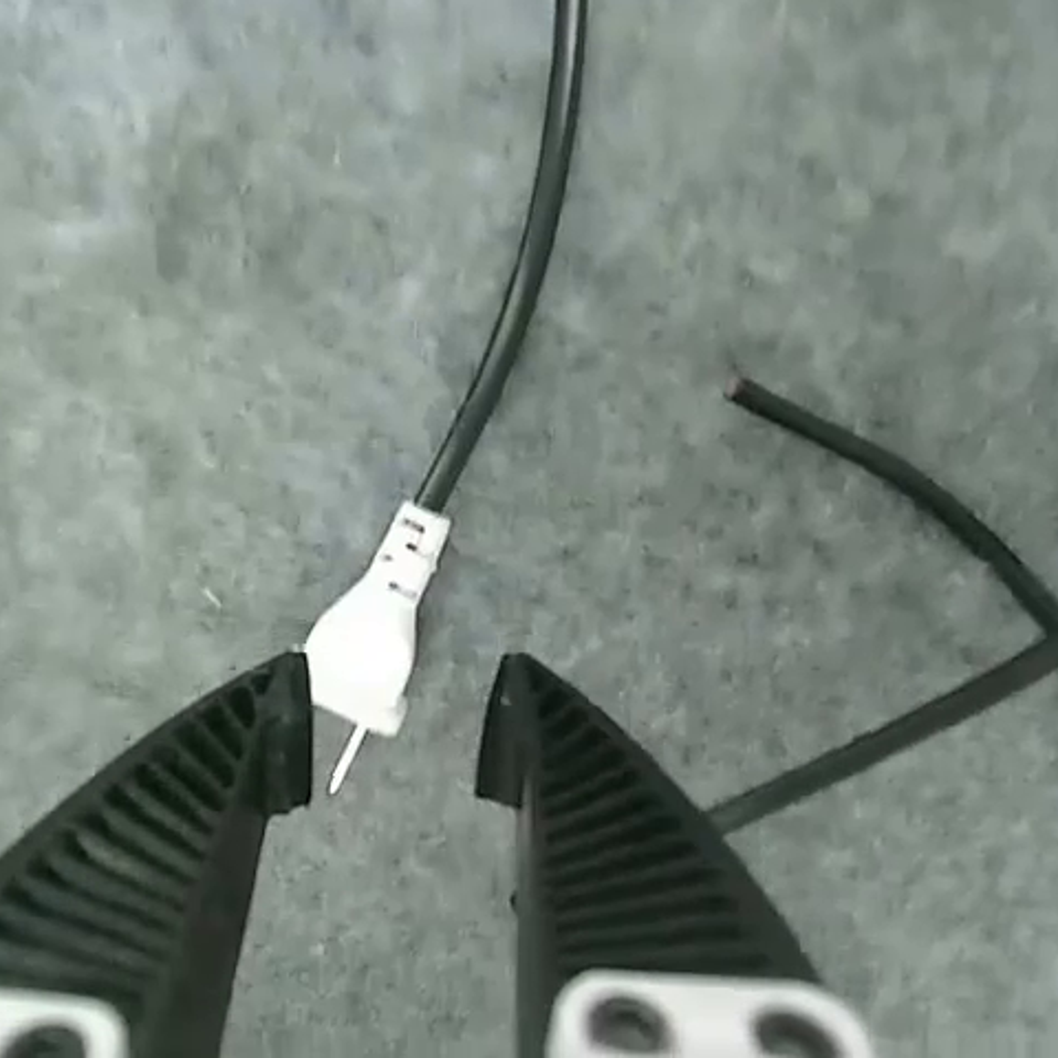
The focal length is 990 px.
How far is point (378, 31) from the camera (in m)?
0.167
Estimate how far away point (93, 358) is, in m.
0.176
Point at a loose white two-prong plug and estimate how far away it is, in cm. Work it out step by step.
Position in the image: (373, 635)
Opposite edges: (309, 633), (414, 658)
Apparent size = √((414 − 309)² + (658 − 633)²) = 108 px
Actual size ≈ 2.0 cm
Distance = focal length × actual size ÷ apparent size = 990 × 2.0 ÷ 108 = 18.3 cm
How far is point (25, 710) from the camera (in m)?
0.188
